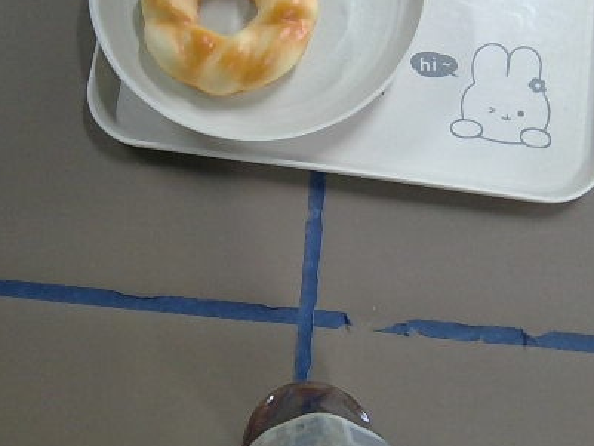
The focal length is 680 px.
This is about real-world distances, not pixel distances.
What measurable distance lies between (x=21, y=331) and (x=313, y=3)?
256 millimetres

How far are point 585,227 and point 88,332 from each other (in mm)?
299

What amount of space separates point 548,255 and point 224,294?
19.2 cm

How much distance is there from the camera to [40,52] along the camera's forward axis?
1.399 feet

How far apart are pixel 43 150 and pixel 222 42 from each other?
128mm

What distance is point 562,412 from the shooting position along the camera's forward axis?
0.388 meters

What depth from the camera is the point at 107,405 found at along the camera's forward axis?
386 millimetres

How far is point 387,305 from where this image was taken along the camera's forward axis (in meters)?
0.399

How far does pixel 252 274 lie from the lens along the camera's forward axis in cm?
40.1

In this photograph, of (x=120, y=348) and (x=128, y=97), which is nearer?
(x=120, y=348)

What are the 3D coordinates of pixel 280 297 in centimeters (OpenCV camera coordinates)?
(-1.0, 4.3, 39.9)

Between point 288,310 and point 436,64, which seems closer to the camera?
point 288,310

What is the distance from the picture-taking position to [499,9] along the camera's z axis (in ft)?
1.426

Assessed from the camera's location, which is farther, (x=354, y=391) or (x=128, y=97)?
(x=128, y=97)

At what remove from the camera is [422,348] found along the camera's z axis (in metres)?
0.394

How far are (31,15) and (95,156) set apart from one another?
4.03 inches

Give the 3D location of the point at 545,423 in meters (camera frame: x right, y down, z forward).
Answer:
(0.140, 0.113, 0.387)

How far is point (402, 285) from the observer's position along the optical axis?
401 mm

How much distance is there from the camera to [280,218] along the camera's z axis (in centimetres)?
40.8

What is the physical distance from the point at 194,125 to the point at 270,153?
0.161ft

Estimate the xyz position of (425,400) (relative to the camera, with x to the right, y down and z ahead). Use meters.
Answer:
(0.073, 0.101, 0.389)
